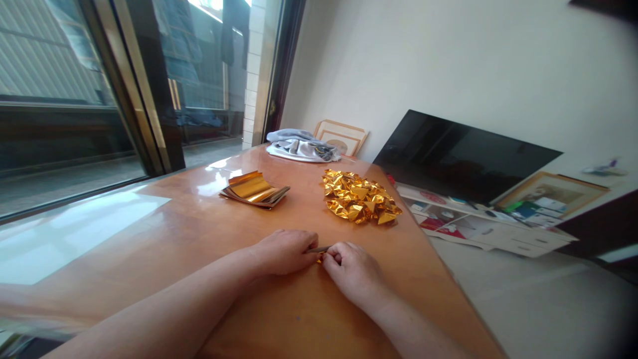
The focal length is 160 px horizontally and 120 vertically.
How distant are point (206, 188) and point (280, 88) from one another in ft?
3.853

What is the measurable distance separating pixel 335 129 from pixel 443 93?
2.753 ft

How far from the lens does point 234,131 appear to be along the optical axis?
180.8cm

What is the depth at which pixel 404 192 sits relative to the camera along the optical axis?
1.474 m

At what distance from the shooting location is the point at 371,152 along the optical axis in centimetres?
146.6

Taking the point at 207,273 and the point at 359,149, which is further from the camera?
the point at 359,149

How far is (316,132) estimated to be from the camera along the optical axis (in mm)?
1557

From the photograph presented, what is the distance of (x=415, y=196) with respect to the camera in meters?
1.458

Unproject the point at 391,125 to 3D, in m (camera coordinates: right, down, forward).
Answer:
(0.577, -0.629, 1.293)

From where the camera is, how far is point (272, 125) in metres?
1.328

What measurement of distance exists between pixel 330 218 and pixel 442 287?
0.299 m

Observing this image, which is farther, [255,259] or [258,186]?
[258,186]

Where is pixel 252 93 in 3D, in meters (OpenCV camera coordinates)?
(-0.512, -0.906, 1.199)

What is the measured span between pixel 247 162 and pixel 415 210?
1781 millimetres

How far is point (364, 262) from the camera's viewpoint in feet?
0.862

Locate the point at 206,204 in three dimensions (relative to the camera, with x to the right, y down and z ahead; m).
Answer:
(-0.278, 0.068, 0.388)

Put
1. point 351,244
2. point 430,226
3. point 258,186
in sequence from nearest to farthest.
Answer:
point 351,244
point 258,186
point 430,226

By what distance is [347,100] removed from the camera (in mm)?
1365

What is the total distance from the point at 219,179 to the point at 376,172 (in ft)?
3.020

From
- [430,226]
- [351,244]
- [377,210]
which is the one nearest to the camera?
[351,244]

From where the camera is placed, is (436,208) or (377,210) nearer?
(377,210)

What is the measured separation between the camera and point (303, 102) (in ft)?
4.667

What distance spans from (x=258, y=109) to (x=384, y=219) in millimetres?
1381
